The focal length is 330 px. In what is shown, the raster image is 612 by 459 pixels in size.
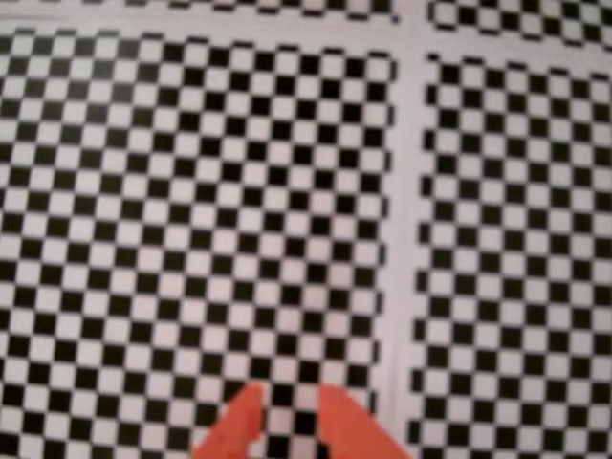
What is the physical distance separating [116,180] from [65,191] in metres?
0.014

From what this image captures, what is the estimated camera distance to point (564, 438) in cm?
8.6

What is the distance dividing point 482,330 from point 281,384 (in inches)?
2.16

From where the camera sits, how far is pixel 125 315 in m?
0.087

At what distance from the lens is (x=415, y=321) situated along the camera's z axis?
8.8 centimetres

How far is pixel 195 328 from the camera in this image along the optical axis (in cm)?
8.7

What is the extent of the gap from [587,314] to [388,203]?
0.062m

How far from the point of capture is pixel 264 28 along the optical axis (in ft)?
0.306

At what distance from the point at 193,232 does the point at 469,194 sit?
75 millimetres

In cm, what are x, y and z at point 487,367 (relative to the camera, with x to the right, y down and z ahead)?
(4.8, 3.5, 8.7)

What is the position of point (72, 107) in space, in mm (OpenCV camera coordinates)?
(-63, -34, 90)

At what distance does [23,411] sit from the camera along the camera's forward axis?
0.276ft

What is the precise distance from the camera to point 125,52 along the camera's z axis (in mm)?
92

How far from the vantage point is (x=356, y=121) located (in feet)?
0.301

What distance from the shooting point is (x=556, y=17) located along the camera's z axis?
0.311 feet

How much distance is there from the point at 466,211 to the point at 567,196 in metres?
0.029

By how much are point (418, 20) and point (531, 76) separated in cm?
3.6

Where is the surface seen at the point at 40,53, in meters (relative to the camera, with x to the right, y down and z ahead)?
(-0.073, -0.051, 0.091)
